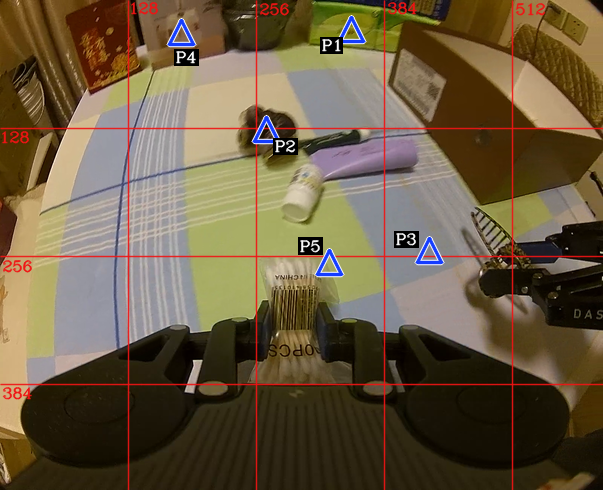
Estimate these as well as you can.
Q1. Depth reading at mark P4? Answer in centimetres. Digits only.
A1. 33.9

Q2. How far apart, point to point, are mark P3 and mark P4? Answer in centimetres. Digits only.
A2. 47.9

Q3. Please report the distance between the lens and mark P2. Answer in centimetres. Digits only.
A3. 26.5

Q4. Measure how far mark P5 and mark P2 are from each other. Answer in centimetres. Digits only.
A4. 14.6

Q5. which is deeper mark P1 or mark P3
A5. mark P1

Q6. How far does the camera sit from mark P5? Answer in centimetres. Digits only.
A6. 22.4

